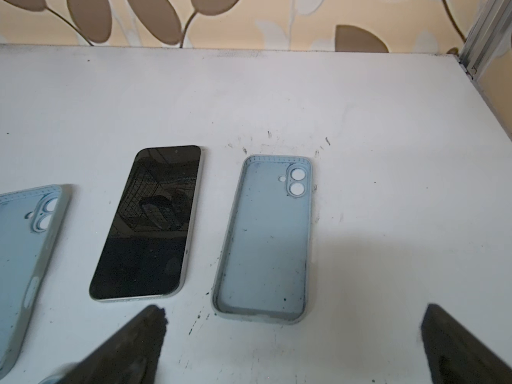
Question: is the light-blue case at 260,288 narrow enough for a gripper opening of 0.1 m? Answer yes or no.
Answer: Yes.

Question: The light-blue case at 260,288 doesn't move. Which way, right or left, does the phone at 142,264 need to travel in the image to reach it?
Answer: right

